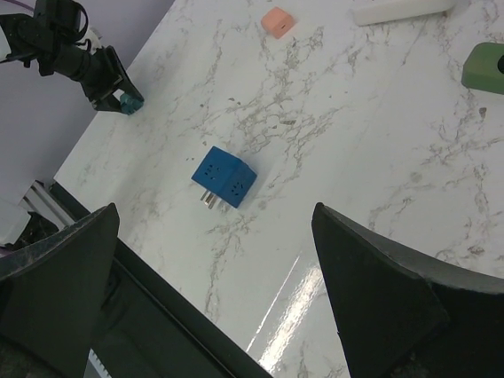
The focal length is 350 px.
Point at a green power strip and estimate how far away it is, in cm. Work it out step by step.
Position in the image: (483, 69)
Edge pixels: (482, 43), (482, 90)
Span in the image = 90 − 43 = 47 px
True span ≈ 5.3 cm
Depth = focal length × true span ÷ span in the image = 350 × 5.3 ÷ 47 = 39.5 cm
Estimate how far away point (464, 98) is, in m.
0.414
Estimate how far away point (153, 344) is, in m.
0.476
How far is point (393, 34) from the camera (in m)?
0.501
